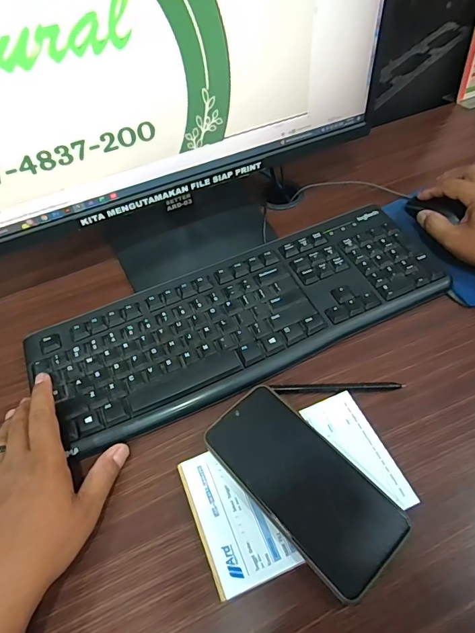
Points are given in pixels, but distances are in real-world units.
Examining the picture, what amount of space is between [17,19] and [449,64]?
0.643m

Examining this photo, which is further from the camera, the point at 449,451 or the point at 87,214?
the point at 87,214

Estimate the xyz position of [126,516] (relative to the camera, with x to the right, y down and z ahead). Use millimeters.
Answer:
(-92, 166, 339)

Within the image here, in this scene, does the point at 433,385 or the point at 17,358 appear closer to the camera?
the point at 433,385

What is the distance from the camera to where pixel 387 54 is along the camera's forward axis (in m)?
0.600

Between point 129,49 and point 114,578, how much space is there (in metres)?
0.429

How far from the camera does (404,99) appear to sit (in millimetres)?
680

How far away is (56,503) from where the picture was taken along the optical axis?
0.299 m

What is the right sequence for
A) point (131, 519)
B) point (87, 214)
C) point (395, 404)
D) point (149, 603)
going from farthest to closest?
1. point (87, 214)
2. point (395, 404)
3. point (131, 519)
4. point (149, 603)

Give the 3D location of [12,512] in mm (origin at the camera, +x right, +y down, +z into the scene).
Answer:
(-157, 137, 285)

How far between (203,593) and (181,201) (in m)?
0.419

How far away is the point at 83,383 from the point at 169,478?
123 millimetres

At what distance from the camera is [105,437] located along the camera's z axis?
36.6cm

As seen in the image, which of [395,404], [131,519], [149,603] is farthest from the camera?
[395,404]

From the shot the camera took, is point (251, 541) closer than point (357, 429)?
Yes

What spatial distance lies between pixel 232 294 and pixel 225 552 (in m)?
0.241

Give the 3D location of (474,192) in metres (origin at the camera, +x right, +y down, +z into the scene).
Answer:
(0.254, -0.133, 0.437)

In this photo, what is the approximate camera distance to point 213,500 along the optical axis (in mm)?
334

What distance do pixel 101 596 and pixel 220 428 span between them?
150mm

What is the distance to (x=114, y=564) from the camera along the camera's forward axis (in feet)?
1.046

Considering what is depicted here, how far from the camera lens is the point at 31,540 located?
27.6 cm

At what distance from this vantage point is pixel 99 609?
0.301 metres

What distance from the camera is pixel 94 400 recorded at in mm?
380
